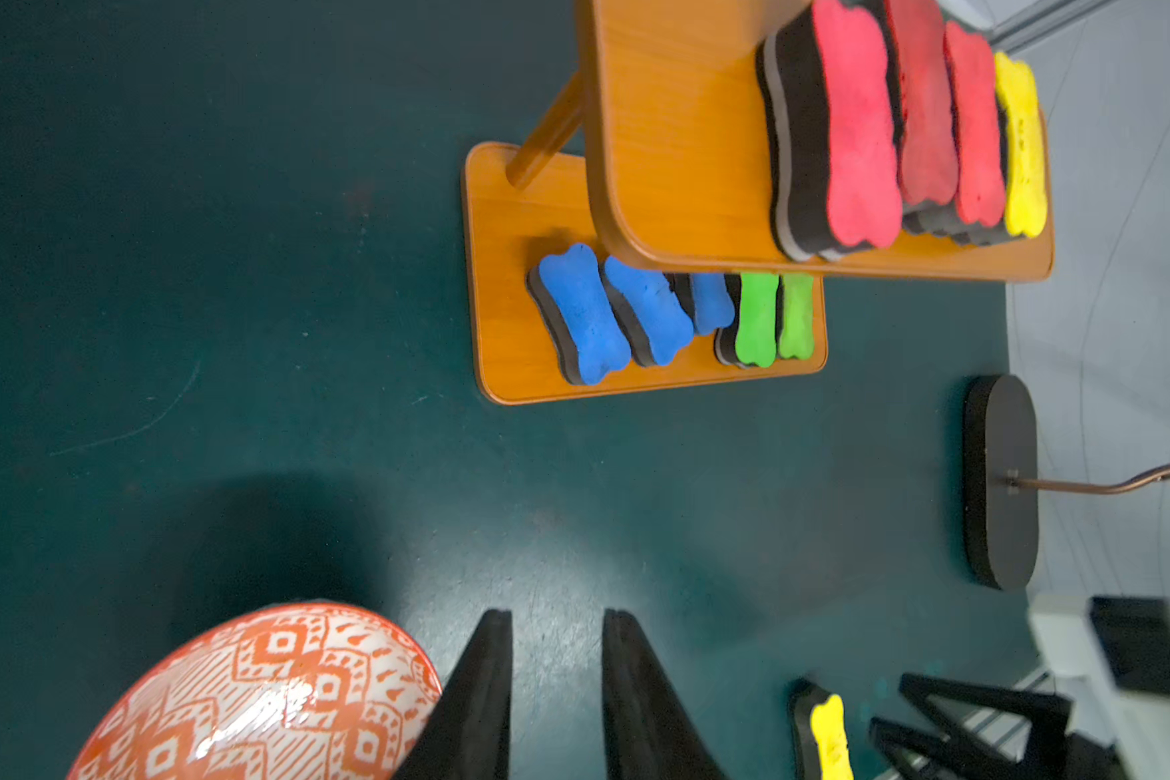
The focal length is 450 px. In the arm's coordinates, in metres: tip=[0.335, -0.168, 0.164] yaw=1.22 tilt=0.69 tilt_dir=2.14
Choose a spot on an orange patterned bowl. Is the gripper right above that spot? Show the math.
Orange patterned bowl: at (289, 704)
Spot straight below the gripper: (427, 509)
Offset right in the image ~ -0.059 m
Offset up in the image ~ -0.072 m
Image right, in the arm's axes = (cos(yaw), sin(yaw)) = (cos(1.22), sin(1.22)) = (0.344, 0.939)
Image up, in the arm's axes = (-sin(yaw), cos(yaw)) = (-0.939, 0.344)
Move = offset right * image right + offset up * image up = -0.059 * (0.344, 0.939) + (-0.072) * (-0.939, 0.344) = (0.047, -0.080) m
Goal = tip + move = (0.335, -0.168) + (0.047, -0.080) = (0.382, -0.248) m
Distance to move = sqrt(0.047**2 + (-0.080)**2) = 0.093 m
Lined up (within 0.02 m)? 0.093 >= 0.02, so no
